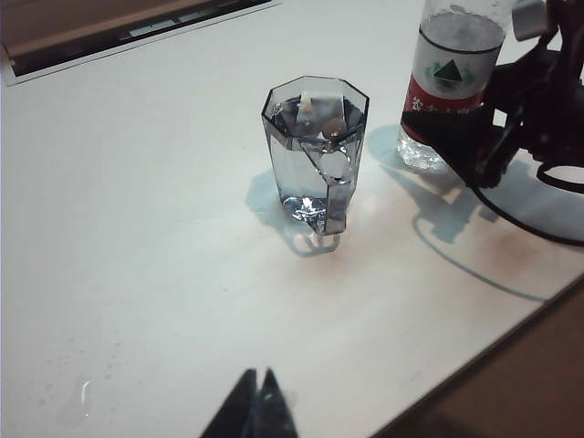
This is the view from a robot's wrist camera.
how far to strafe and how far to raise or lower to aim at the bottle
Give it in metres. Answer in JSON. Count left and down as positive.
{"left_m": -0.126, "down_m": -0.047}

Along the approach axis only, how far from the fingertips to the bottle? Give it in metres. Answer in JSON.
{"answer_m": 0.271}

